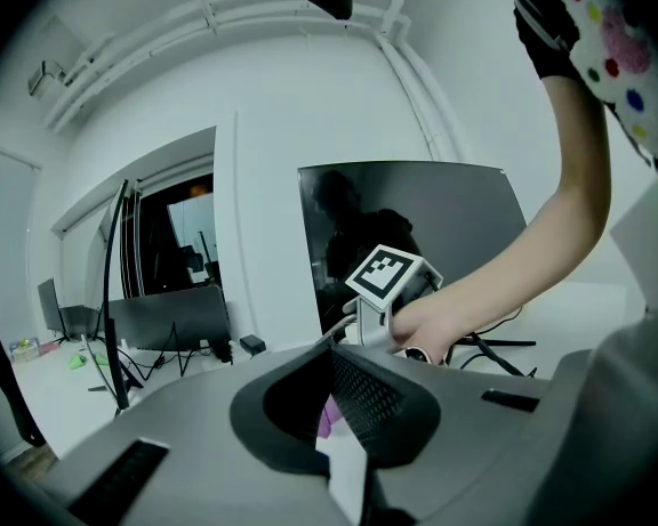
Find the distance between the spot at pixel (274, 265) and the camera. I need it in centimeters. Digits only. 68.9
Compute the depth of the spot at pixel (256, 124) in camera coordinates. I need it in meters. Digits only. 0.685
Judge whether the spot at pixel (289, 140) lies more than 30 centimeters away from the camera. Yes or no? Yes.
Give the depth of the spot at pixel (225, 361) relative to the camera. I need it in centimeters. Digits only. 44.4
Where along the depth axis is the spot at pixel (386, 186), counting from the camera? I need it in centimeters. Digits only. 32.2
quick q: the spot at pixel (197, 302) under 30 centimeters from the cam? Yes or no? No.
